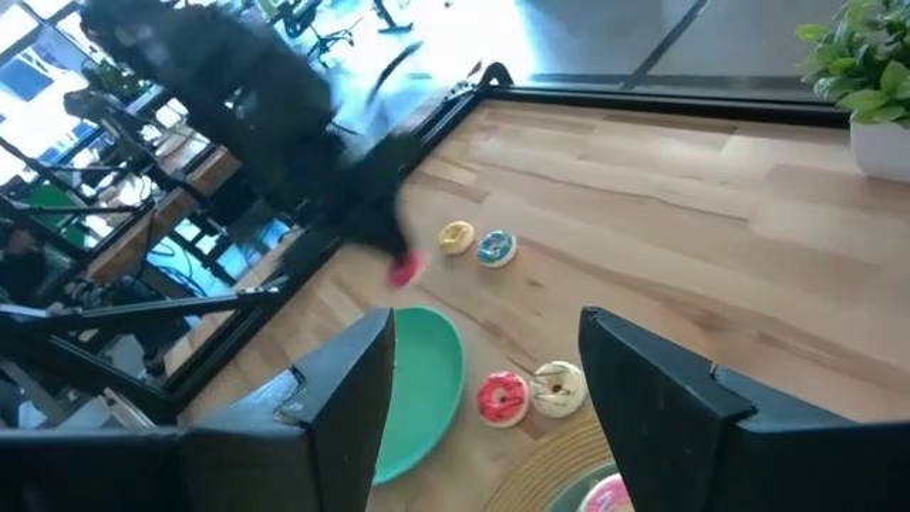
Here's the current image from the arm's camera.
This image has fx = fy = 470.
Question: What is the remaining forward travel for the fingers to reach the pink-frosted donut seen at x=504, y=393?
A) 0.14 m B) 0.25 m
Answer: B

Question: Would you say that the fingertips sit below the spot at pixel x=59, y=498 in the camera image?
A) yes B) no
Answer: B

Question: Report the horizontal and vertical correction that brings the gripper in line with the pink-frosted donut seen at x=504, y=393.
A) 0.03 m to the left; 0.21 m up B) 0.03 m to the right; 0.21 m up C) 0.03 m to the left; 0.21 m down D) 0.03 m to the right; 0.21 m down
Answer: D

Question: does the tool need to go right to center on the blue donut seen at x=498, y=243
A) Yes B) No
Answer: A

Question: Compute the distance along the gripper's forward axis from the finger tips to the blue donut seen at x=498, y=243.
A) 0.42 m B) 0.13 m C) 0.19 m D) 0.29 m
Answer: A

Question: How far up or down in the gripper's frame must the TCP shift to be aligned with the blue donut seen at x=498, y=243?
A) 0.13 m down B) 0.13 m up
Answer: A

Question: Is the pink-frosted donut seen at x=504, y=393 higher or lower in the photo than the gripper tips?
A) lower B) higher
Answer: A

